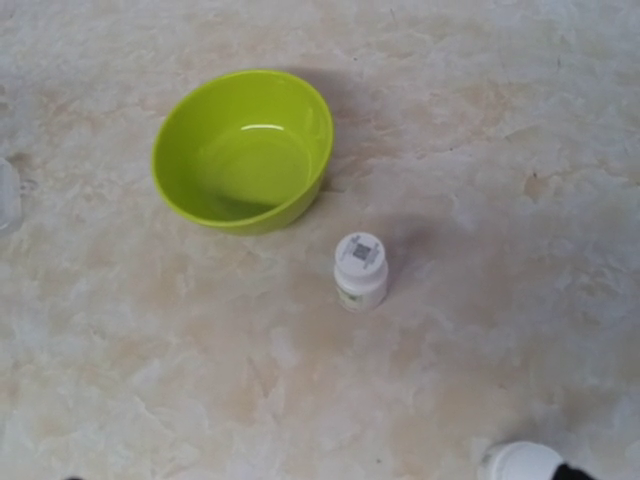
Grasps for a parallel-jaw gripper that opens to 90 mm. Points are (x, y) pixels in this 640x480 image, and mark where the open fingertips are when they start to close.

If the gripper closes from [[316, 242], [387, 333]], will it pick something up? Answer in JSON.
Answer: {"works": true}

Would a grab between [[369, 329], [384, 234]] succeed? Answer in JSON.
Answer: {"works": true}

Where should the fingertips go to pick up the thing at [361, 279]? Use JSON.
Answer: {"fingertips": [[319, 285], [404, 270]]}

